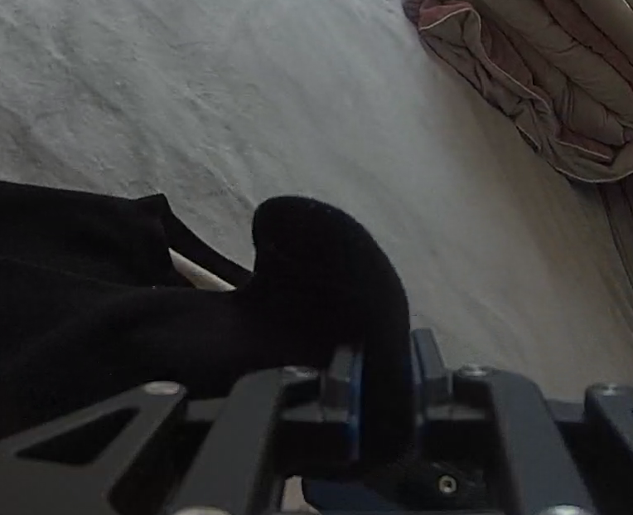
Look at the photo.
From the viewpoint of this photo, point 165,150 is 366mm away.
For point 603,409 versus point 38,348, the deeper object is point 38,348.
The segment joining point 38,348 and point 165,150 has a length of 186mm.
